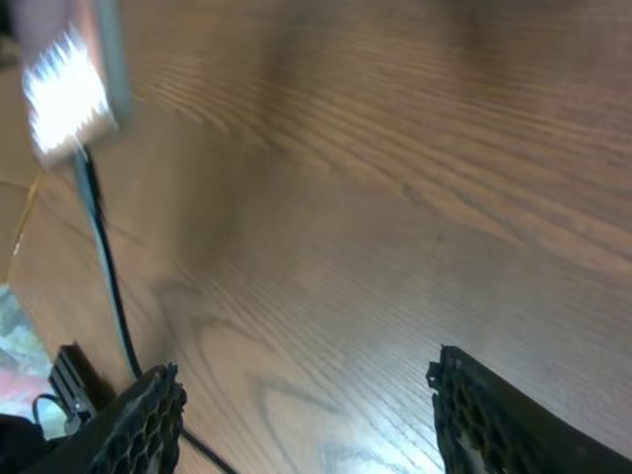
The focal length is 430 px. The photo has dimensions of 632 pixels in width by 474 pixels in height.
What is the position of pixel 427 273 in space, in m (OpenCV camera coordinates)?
(0.085, 0.028, 0.335)

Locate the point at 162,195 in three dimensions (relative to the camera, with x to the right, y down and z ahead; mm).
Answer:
(-205, -56, 560)

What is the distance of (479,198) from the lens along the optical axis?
0.323 meters

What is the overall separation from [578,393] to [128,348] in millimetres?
493

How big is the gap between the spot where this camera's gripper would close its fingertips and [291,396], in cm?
31.2

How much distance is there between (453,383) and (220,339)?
1.314 feet

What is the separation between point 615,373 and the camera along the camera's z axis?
0.260 m

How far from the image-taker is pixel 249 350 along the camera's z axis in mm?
426

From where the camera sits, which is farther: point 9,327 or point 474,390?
point 9,327

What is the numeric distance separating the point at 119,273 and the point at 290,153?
32.4 cm

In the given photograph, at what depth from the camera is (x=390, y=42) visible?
1.293ft

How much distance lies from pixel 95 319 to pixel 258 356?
327mm

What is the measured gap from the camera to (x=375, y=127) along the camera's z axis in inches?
15.22

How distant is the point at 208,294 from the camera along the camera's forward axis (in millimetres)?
474

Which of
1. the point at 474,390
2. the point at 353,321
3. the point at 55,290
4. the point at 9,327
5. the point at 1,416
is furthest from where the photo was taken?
the point at 9,327

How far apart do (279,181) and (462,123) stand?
0.610 feet

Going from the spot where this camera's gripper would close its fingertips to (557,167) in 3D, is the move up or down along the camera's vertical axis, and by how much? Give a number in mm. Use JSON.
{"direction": "up", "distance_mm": 81}

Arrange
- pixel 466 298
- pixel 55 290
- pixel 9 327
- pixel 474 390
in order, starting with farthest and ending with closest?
pixel 9 327, pixel 55 290, pixel 466 298, pixel 474 390

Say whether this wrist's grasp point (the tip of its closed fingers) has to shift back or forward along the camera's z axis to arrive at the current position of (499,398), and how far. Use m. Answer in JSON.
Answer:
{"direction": "back", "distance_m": 0.025}

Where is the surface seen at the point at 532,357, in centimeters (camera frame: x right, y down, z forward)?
(14.0, 7.8, 28.5)

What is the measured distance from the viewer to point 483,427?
69 millimetres

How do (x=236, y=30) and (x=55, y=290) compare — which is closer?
(x=236, y=30)

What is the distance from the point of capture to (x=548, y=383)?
27.8 centimetres

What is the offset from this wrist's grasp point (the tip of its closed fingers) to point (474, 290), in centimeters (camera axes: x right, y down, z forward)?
(11.9, 0.4, 21.8)

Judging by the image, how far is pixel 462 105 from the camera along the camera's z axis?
34.4cm

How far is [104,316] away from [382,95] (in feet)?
1.579

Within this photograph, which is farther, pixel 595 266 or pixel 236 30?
pixel 236 30
